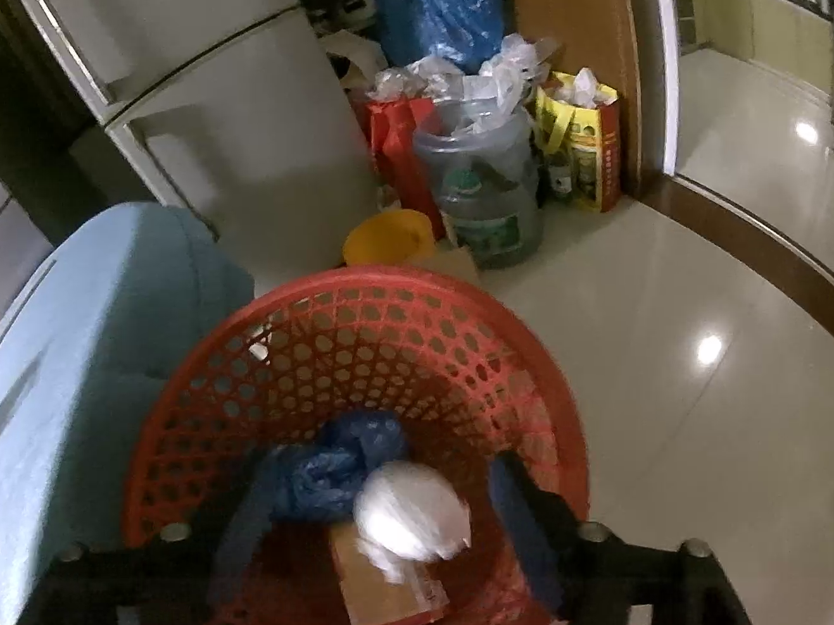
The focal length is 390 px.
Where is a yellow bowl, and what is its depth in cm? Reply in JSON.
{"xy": [392, 236], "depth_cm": 83.2}
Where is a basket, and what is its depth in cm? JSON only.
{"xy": [420, 345], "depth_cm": 23.3}
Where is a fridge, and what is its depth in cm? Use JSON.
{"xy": [177, 74], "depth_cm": 57.5}
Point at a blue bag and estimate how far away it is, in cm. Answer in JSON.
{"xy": [452, 31], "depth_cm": 78.4}
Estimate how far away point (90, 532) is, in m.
0.155
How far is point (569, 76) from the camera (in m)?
0.754
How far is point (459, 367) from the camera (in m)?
0.221
